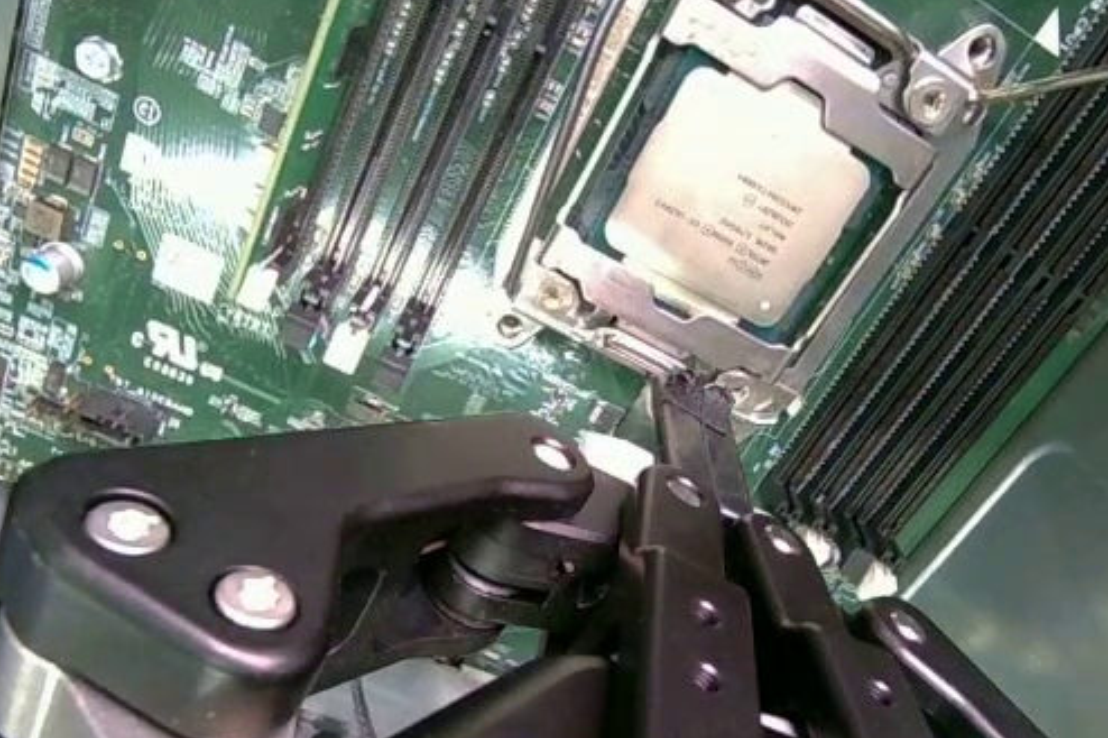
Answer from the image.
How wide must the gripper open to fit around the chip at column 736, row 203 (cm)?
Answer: 4.3 cm wide.
